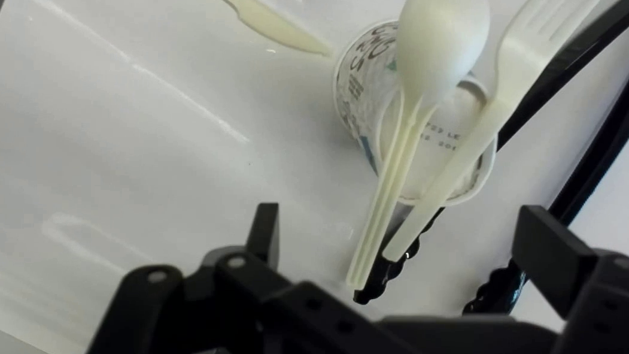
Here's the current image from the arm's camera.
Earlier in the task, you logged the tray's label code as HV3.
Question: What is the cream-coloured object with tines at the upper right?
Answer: A plastic fork

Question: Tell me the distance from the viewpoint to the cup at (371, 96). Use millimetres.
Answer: 212 millimetres

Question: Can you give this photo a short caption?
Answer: Disposable cutlery and a cup on white

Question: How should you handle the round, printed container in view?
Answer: Grip it gently to avoid crushing it

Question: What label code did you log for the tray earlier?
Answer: HV3

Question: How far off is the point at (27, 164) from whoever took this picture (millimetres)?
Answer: 328 millimetres

